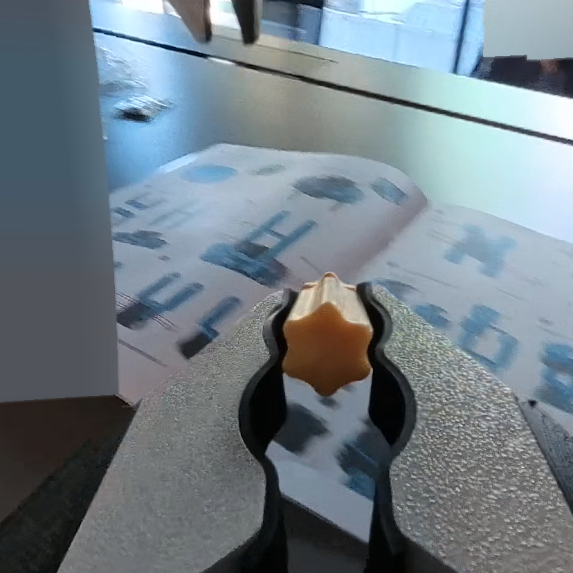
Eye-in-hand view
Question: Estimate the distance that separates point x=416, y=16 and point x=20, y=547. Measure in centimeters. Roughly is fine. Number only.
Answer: 412

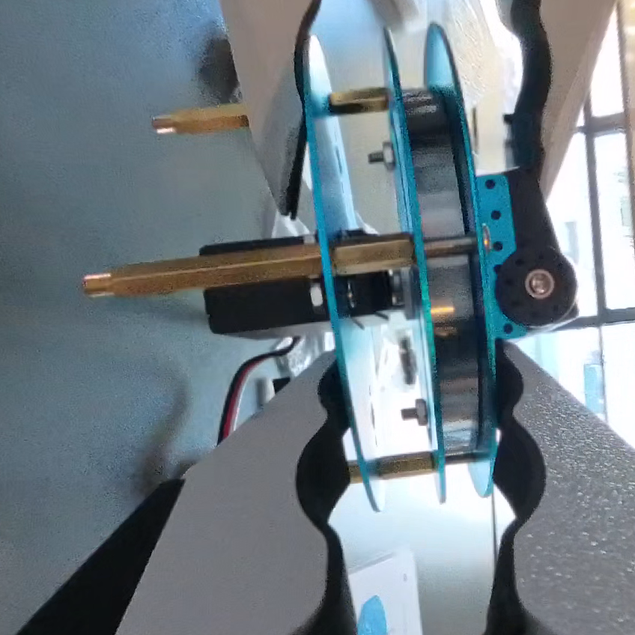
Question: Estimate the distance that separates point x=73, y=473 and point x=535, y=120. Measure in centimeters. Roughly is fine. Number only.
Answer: 14

